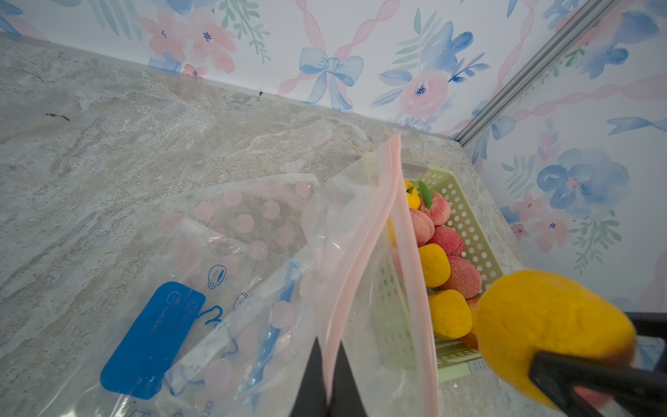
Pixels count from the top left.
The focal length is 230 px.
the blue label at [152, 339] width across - 5 centimetres
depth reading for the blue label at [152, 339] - 22 centimetres
